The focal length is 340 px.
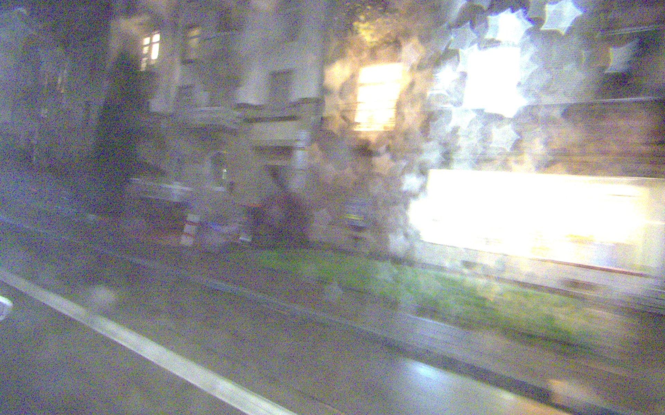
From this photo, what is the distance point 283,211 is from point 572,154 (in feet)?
29.4

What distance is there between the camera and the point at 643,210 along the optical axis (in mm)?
8704

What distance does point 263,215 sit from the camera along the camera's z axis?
1184 cm

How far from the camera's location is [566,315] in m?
5.92

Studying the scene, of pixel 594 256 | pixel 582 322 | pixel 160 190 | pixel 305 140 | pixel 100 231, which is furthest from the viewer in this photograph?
pixel 160 190

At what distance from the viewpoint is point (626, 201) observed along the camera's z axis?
12909 millimetres

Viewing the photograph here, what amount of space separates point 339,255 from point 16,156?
2447cm

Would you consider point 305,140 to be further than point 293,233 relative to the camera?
Yes

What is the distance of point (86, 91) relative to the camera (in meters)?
26.7

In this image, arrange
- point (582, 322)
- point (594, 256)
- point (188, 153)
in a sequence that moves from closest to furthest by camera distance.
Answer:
point (582, 322) < point (594, 256) < point (188, 153)

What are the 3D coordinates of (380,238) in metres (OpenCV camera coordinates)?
(1.69, 0.75, 12.49)

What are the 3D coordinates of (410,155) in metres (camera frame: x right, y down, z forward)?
(2.71, -2.09, 12.08)

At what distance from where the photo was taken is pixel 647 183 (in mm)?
8695

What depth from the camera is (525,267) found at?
9.97 m

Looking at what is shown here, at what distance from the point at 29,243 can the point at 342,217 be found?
30.2 feet

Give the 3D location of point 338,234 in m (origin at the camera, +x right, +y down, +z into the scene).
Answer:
(0.17, 0.68, 13.45)

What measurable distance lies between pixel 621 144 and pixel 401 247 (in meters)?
7.84

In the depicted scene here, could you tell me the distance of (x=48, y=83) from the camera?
30688 mm

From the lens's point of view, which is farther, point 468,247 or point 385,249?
point 385,249

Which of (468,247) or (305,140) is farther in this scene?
(305,140)

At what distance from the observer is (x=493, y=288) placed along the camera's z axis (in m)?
7.54

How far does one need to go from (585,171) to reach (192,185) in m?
16.9

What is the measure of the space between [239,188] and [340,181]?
5.53 metres
